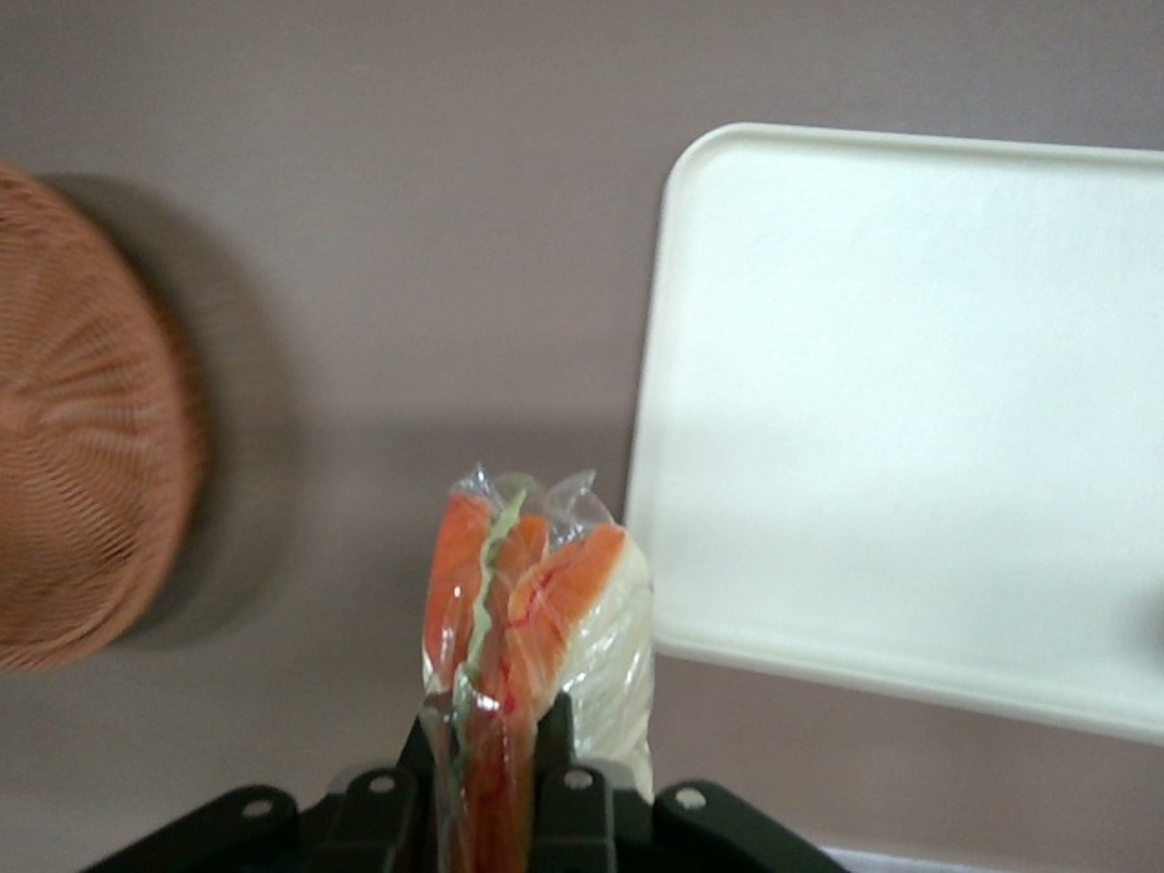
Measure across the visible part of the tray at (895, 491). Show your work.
Real size ≈ 27.5 cm
Edges: (890, 691), (929, 136)
Size in the image = √((929 - 890)² + (691 - 136)²) = 556 px
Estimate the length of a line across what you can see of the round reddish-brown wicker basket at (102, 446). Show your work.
Real size ≈ 22.1 cm
Edges: (102, 235), (102, 644)
Size in the image = 644 - 235 = 409 px
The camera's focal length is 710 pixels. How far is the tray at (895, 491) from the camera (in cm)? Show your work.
Distance from the camera = focal length · real size / size in the image = 710 · 27.5 / 556 = 35.1 cm
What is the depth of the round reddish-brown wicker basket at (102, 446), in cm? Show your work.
Distance from the camera = focal length · real size / size in the image = 710 · 22.1 / 409 = 38.4 cm
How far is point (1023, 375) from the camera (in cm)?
33.0
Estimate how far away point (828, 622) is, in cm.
36.8
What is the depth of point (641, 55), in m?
0.336
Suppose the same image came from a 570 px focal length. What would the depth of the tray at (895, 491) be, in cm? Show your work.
Distance from the camera = focal length · real size / size in the image = 570 · 27.5 / 556 = 28.2 cm
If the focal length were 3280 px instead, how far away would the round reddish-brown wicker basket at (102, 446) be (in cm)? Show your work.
Distance from the camera = focal length · real size / size in the image = 3280 · 22.1 / 409 = 177.2 cm
